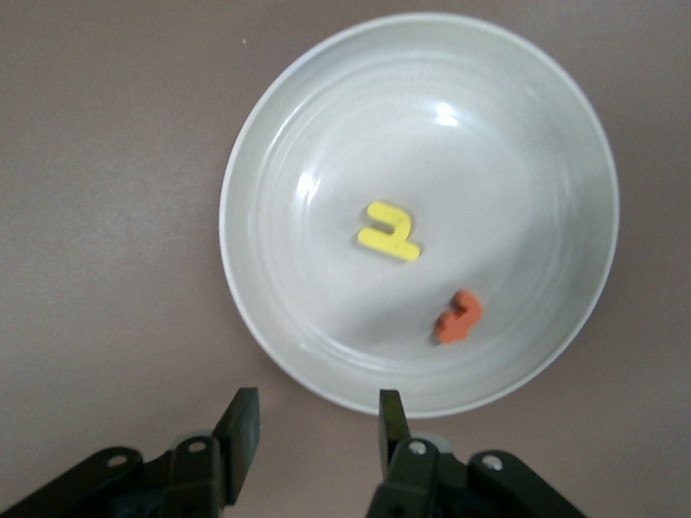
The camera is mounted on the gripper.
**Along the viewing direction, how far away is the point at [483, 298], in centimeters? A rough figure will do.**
Approximately 24 cm.

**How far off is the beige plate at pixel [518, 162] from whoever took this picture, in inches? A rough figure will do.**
Approximately 9 in.

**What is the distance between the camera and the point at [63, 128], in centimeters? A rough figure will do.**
Approximately 21 cm.

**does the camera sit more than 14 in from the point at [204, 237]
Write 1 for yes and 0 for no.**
0

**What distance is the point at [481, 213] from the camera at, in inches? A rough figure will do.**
Approximately 9 in.

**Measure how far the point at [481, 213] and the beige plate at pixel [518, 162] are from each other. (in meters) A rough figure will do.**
Approximately 0.03 m.

